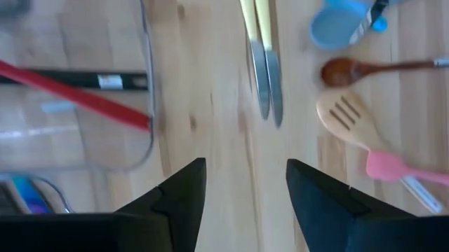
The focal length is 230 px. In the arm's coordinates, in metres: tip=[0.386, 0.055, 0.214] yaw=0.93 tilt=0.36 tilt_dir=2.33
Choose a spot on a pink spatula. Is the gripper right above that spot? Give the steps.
Pink spatula: at (387, 169)
Spot straight below the gripper: (225, 143)
Error right in the image ≈ 0.231 m
Error up in the image ≈ -0.039 m
Image right, in the arm's axes = (cos(yaw), sin(yaw)) = (cos(0.93), sin(0.93)) = (0.598, 0.802)
Image up, in the arm's axes = (-sin(yaw), cos(yaw)) = (-0.802, 0.598)
Move = error right × image right + error up × image up = 0.231 × (0.598, 0.802) + (-0.039) × (-0.802, 0.598) = (0.169, 0.162) m
Target = tip + move = (0.386, 0.055) + (0.169, 0.162) = (0.555, 0.217) m
Distance to move = √(0.169² + 0.162²) = 0.234 m
Lined up (within 0.02 m)? 0.234 ≥ 0.02, so no
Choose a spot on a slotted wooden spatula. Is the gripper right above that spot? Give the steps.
Slotted wooden spatula: at (344, 114)
Spot straight below the gripper: (225, 143)
Error right in the image ≈ 0.167 m
Error up in the image ≈ 0.039 m
Image right, in the arm's axes = (cos(yaw), sin(yaw)) = (cos(0.93), sin(0.93)) = (0.598, 0.802)
Image up, in the arm's axes = (-sin(yaw), cos(yaw)) = (-0.802, 0.598)
Move = error right × image right + error up × image up = 0.167 × (0.598, 0.802) + 0.039 × (-0.802, 0.598) = (0.069, 0.157) m
Target = tip + move = (0.386, 0.055) + (0.069, 0.157) = (0.455, 0.212) m
Distance to move = √(0.069² + 0.157²) = 0.171 m
Lined up (within 0.02 m)? 0.171 ≥ 0.02, so no
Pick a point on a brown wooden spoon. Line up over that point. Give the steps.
Brown wooden spoon: at (344, 70)
Spot straight below the gripper: (225, 143)
Error right in the image ≈ 0.159 m
Error up in the image ≈ 0.098 m
Image right, in the arm's axes = (cos(yaw), sin(yaw)) = (cos(0.93), sin(0.93)) = (0.598, 0.802)
Image up, in the arm's axes = (-sin(yaw), cos(yaw)) = (-0.802, 0.598)
Move = error right × image right + error up × image up = 0.159 × (0.598, 0.802) + 0.098 × (-0.802, 0.598) = (0.016, 0.186) m
Target = tip + move = (0.386, 0.055) + (0.016, 0.186) = (0.402, 0.241) m
Distance to move = √(0.016² + 0.186²) = 0.187 m
Already lined up (within 0.02 m)? 0.187 ≥ 0.02, so no
